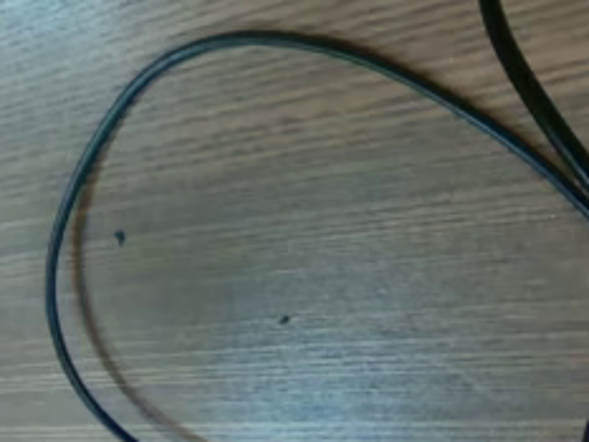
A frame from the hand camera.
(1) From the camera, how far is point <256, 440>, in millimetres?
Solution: Approximately 254 millimetres.
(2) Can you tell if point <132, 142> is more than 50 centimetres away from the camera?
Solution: No.
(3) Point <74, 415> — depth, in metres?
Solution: Approximately 0.277 metres.
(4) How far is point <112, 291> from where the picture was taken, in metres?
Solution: Approximately 0.250 metres.
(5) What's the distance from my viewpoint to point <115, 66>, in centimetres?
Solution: Approximately 22.0 centimetres.
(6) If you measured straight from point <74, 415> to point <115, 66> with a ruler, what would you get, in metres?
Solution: Approximately 0.125 metres.
